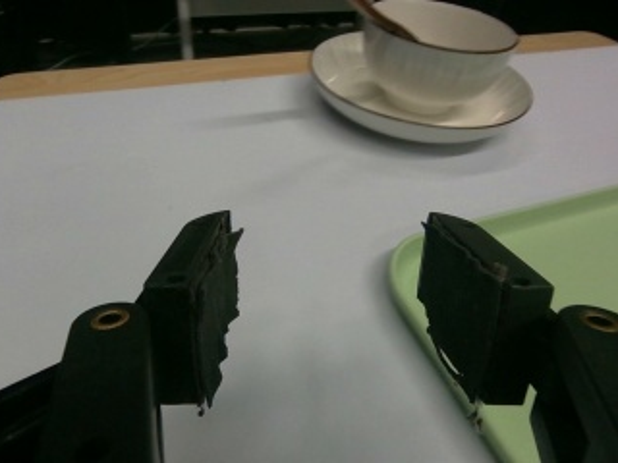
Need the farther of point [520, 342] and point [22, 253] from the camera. point [22, 253]
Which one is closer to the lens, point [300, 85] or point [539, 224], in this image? point [539, 224]
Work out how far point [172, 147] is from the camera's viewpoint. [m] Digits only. 0.295
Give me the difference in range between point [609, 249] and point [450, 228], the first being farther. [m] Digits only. 0.165
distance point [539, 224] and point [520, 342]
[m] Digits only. 0.219
